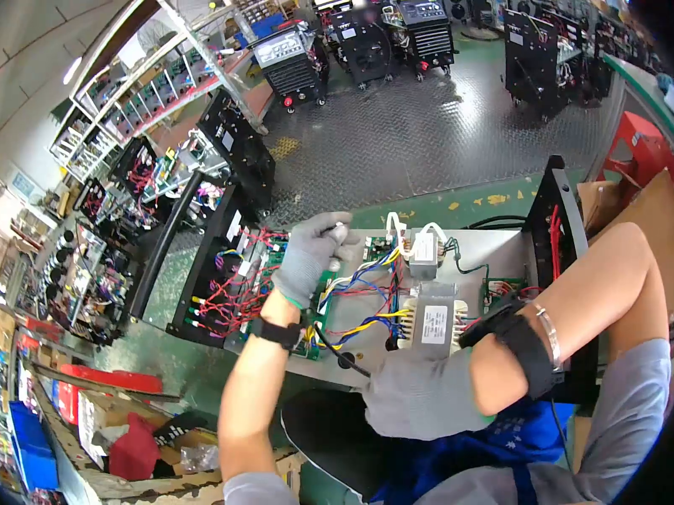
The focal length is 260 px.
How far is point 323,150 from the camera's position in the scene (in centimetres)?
135.4

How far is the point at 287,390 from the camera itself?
411mm

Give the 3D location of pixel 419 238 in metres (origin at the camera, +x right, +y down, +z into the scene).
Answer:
(0.139, -0.023, 0.419)

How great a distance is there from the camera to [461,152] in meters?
1.059

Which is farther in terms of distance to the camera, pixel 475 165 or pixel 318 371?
pixel 475 165

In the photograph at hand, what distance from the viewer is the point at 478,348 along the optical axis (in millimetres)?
161

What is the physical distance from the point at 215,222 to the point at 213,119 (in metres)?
0.608

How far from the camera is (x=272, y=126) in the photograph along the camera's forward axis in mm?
1633

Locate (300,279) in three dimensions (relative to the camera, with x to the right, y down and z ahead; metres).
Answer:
(-0.044, 0.032, 0.309)

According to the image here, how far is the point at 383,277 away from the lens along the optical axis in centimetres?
46.7

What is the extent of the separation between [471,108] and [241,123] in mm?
1261

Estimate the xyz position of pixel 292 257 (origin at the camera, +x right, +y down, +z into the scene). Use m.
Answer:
(-0.054, 0.006, 0.312)

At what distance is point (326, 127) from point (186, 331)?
55.10 inches

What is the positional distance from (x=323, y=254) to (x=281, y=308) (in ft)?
0.281

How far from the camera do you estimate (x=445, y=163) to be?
104.5cm

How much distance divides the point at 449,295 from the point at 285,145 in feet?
4.693

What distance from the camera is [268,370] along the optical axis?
278 millimetres

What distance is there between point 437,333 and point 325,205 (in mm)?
922

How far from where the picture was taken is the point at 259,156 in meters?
1.082

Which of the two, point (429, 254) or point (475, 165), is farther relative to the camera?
point (475, 165)
